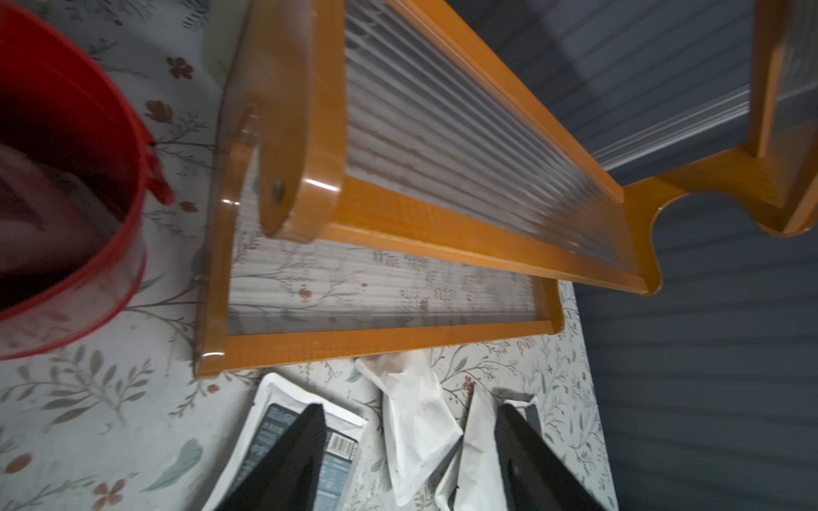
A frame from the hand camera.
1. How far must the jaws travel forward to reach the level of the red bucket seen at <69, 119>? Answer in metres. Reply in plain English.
The fingertips would come level with the red bucket seen at <69, 119> after a forward move of 0.065 metres.
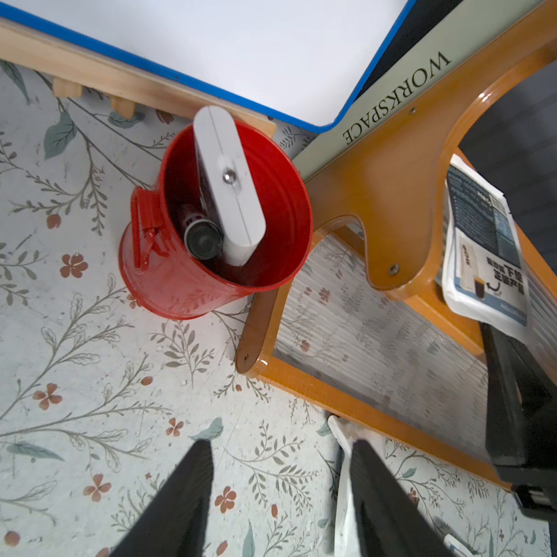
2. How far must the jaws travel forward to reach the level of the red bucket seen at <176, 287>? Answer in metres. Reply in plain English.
The fingertips would come level with the red bucket seen at <176, 287> after a forward move of 0.100 metres.
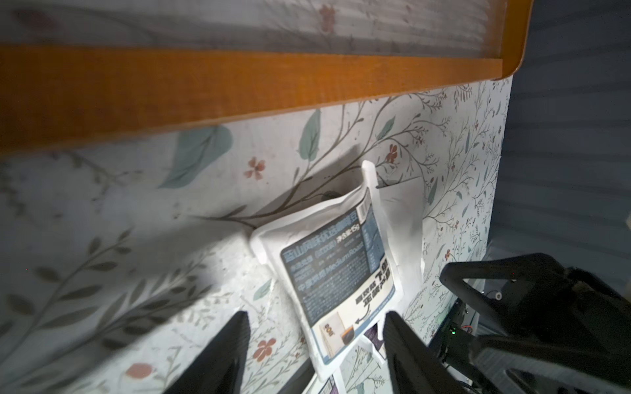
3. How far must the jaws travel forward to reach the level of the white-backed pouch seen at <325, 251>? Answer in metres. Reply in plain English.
The fingertips would come level with the white-backed pouch seen at <325, 251> after a forward move of 0.040 metres.
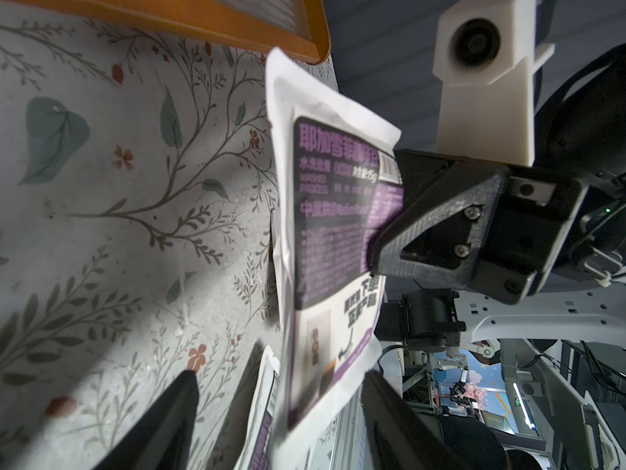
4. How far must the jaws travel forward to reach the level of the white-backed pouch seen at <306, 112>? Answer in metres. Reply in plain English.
The fingertips would come level with the white-backed pouch seen at <306, 112> after a forward move of 0.024 metres.
